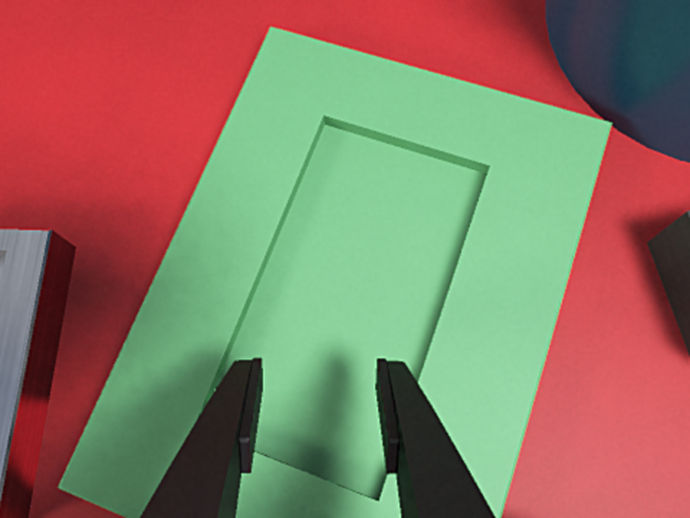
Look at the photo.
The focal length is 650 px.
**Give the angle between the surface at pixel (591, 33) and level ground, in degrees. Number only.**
90

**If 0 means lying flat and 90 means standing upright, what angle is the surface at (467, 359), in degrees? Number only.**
0

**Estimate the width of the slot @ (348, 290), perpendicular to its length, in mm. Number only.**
40

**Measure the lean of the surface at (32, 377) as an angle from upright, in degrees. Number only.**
0

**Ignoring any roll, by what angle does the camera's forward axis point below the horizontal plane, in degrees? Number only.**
73

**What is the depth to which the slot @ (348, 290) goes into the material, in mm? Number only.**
4

